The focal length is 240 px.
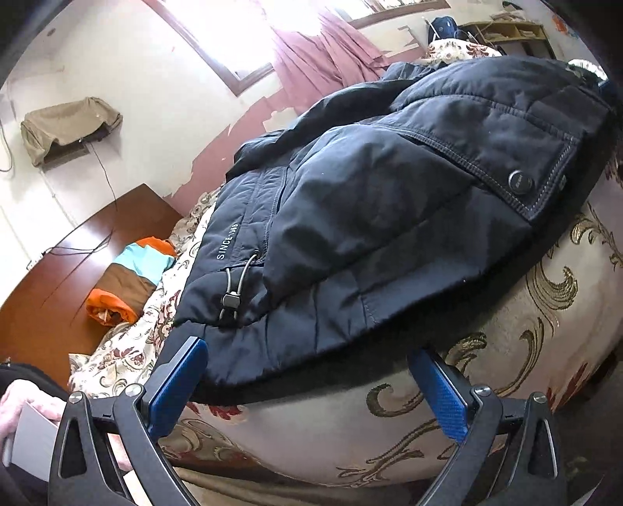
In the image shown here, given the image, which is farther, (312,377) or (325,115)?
(325,115)

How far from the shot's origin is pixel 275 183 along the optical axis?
0.888ft

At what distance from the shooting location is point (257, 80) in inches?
42.33

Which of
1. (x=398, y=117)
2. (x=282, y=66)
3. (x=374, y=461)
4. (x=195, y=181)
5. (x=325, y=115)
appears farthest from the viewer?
(x=195, y=181)

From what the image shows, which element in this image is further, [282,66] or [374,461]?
[282,66]

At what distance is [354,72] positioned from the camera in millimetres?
1000

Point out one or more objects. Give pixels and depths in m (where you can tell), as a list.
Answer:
- wooden headboard (50, 272)
- drawcord toggle (231, 300): 0.134 m
- floral cover (506, 350): 0.092 m
- large dark navy padded jacket (370, 218): 0.117 m

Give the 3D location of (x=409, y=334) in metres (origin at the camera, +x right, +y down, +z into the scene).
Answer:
(0.046, 0.029, 0.100)

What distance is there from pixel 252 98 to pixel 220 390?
60.40 inches

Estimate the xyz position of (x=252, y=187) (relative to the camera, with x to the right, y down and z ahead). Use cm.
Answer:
(-7.0, -10.7, 28.6)

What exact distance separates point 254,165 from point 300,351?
33.3 cm

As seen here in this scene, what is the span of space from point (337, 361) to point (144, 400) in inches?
3.27

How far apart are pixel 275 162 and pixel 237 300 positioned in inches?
10.24

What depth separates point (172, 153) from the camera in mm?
1276

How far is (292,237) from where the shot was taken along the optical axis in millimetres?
132

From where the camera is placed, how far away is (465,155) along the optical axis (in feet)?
0.324

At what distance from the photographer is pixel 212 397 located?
0.346ft

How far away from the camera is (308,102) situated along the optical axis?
1.142m
